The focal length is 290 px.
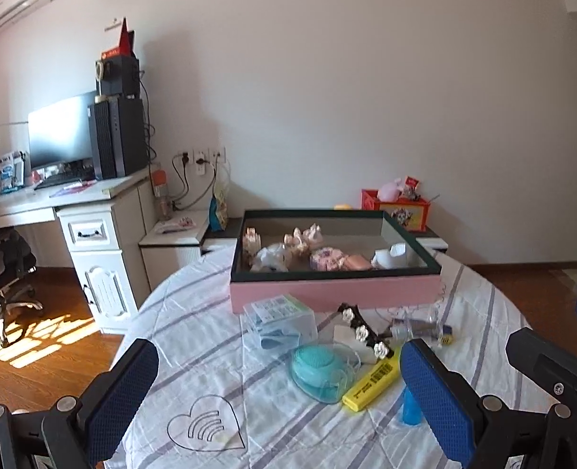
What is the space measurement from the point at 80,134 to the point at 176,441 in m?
1.574

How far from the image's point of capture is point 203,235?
1.270 metres

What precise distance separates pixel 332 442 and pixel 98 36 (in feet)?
6.456

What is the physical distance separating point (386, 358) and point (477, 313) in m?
0.186

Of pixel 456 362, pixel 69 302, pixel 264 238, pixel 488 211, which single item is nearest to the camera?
pixel 456 362

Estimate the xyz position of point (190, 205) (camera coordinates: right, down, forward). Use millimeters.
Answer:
(-529, -162, 1519)

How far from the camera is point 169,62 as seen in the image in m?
1.245

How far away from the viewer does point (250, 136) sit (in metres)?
1.433

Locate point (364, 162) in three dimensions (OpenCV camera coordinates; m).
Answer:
(0.412, -0.393, 1.514)

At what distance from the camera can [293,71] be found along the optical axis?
1.321 meters

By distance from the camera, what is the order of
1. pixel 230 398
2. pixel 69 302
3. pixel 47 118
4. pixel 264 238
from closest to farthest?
1. pixel 230 398
2. pixel 264 238
3. pixel 47 118
4. pixel 69 302

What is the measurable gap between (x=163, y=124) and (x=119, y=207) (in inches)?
22.83

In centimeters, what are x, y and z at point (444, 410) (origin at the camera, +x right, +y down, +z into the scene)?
(4.8, 5.2, 6.7)

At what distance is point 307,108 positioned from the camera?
4.576 ft

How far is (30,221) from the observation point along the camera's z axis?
942mm

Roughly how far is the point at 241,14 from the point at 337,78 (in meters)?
0.610

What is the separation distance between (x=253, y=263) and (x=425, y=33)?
1.678m

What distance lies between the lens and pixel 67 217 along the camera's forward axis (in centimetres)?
95.9

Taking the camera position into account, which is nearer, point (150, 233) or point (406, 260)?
point (406, 260)

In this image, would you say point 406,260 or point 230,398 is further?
point 406,260

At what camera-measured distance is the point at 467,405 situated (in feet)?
0.201

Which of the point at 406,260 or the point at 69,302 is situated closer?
the point at 406,260

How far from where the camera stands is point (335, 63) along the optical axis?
131.4cm
